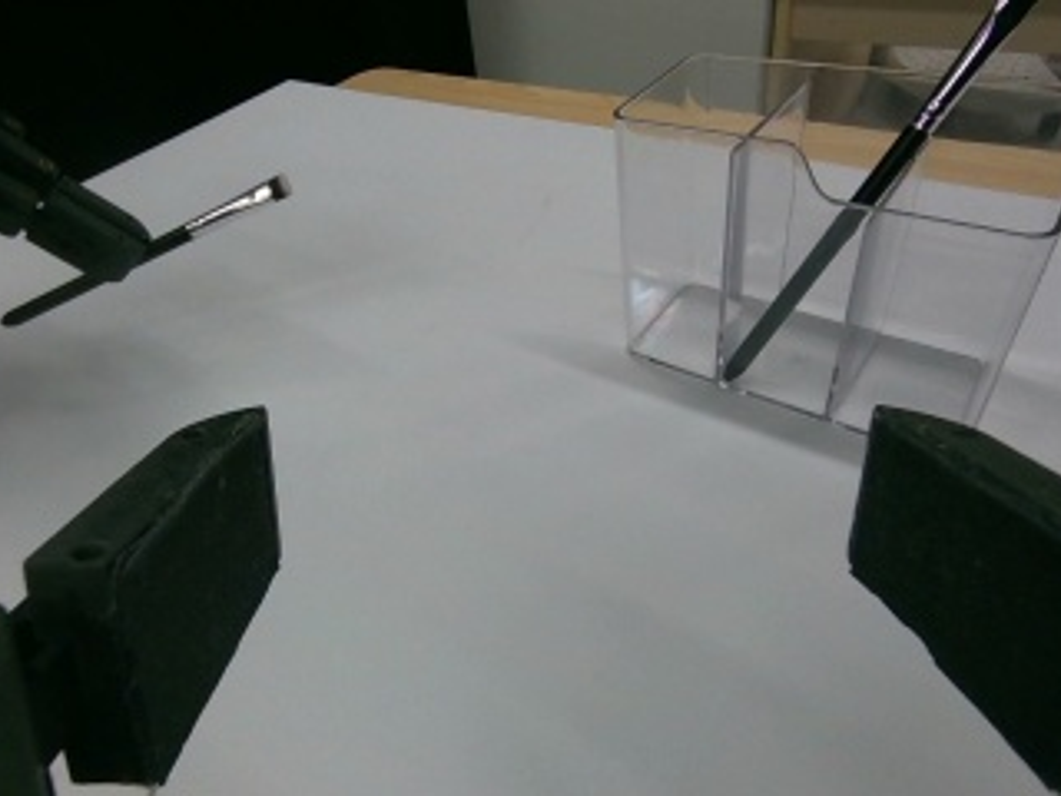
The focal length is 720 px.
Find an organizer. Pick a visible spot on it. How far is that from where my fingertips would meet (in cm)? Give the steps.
Where the fingertips would meet: pixel (556, 439), depth ≈ 11.2 cm
Organizer: pixel (757, 137), depth ≈ 20.8 cm
Forward = object depth - fingertip depth = 20.8 - 11.2 = 9.6 cm
Right of the fingertips ≈ 6.6 cm
Down from the fingertips ≈ -8.2 cm
Total distance = √(forward² + right² + down²) = √(9.6² + 6.6² + (-8.2)²) = 14.2 cm
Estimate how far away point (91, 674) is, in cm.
6.3
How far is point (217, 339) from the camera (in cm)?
35.5
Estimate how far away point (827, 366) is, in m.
0.241
